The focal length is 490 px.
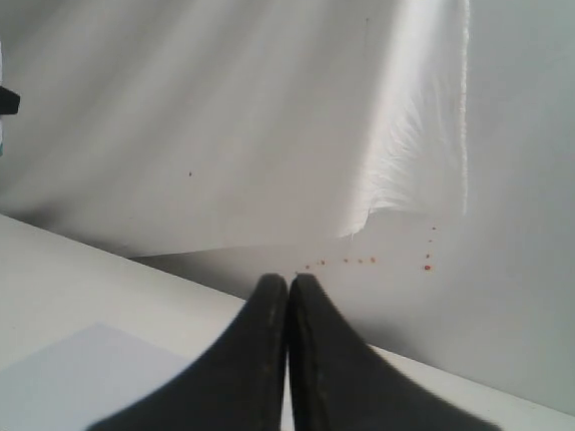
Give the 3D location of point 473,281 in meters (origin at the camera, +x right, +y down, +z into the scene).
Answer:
(0.263, 0.093, 0.711)

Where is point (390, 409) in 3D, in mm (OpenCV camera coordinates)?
(13, 24, 62)

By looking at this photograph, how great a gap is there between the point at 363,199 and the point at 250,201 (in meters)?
0.198

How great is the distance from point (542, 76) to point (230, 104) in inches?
17.10

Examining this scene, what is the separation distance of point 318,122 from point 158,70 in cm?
29.2

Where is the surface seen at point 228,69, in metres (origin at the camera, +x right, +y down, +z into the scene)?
(-0.091, -0.227, 0.762)

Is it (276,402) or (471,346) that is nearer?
(276,402)

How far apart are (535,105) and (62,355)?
0.668 meters

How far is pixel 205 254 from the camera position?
0.864 m

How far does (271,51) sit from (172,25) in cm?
18.1

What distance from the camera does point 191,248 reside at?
0.870 metres

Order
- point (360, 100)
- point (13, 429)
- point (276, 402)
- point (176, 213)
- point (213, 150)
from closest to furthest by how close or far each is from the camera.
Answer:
point (276, 402) → point (13, 429) → point (360, 100) → point (213, 150) → point (176, 213)

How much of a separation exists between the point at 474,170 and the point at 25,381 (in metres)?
0.611

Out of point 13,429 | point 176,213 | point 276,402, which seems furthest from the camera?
point 176,213

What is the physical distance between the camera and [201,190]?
83.2 centimetres

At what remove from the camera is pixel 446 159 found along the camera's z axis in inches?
26.88

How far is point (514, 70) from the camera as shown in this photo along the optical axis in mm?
627

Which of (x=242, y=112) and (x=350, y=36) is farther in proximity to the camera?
(x=242, y=112)

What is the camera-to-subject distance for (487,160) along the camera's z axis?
66.5 centimetres

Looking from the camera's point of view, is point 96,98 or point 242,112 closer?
point 242,112

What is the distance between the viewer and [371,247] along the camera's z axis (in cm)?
75.3

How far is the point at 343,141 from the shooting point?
2.347ft

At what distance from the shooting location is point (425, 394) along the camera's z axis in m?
0.068
